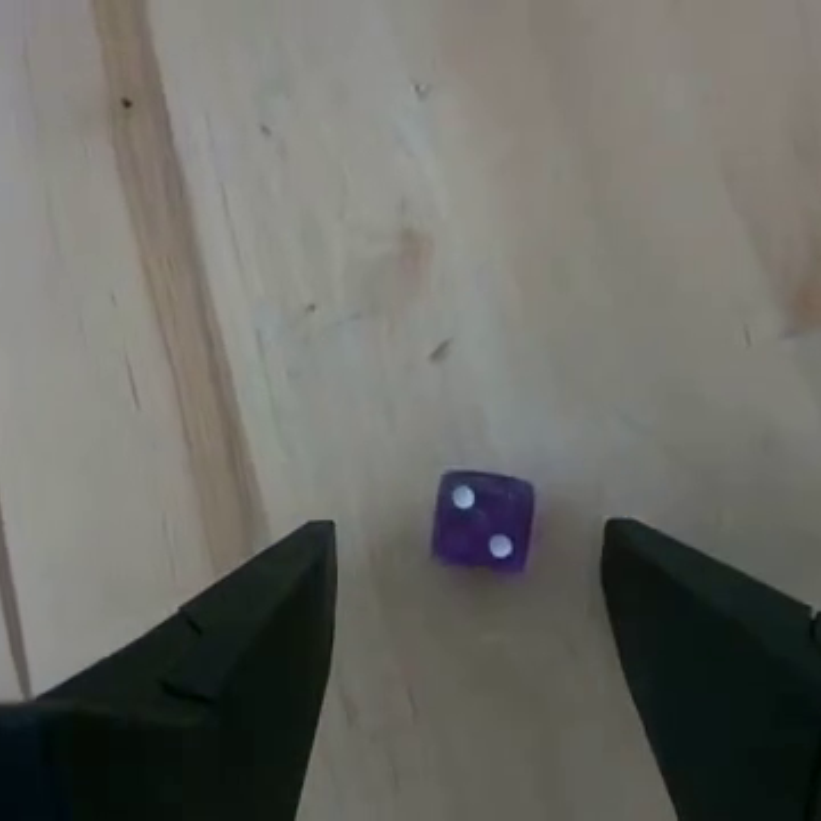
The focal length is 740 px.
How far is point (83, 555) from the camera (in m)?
0.120
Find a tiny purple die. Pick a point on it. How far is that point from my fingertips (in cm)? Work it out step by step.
Where the fingertips would meet: at (476, 547), depth ≈ 11.0 cm
Tiny purple die: at (484, 523), depth ≈ 10.2 cm
Forward = object depth - fingertip depth = 10.2 - 11.0 = -0.8 cm
Right of the fingertips ≈ 0.0 cm
Down from the fingertips ≈ -0.4 cm
Straight-line distance = √(forward² + right² + down²) = √((-0.8)² + 0.0² + (-0.4)²) = 0.9 cm
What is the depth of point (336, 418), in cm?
12.1
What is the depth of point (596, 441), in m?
0.116
